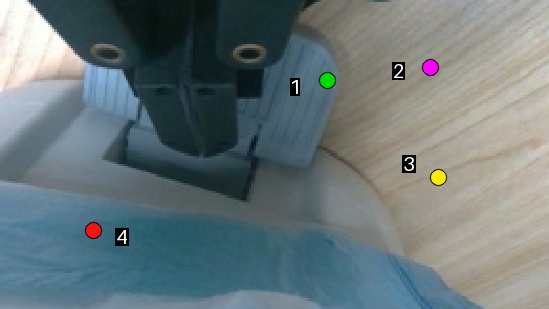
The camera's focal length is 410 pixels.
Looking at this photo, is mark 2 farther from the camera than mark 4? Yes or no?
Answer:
yes
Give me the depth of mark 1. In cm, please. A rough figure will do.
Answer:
11 centimeters
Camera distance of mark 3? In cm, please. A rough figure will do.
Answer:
14 centimeters
